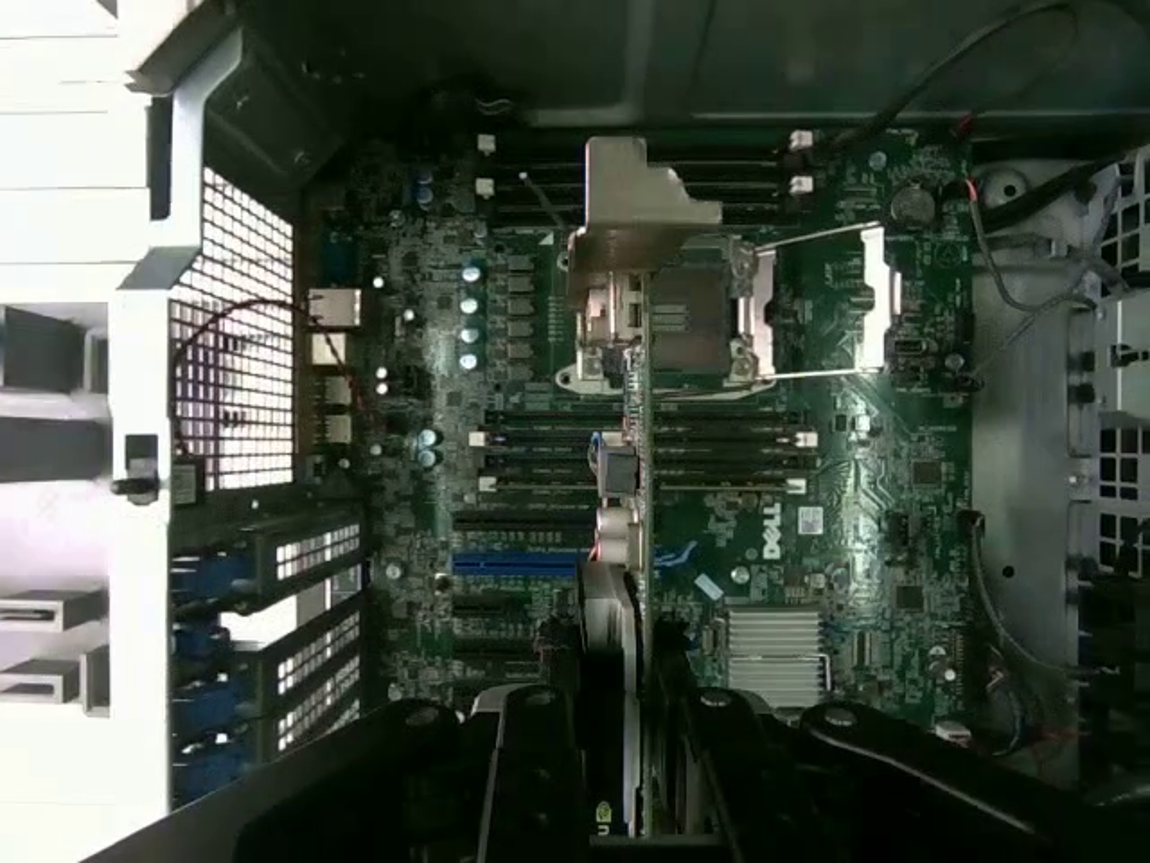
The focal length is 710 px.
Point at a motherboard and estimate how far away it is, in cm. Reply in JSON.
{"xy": [804, 430], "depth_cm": 32.6}
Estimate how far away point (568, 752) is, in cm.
9.1
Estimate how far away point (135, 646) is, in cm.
19.3
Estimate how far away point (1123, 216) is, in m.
0.33
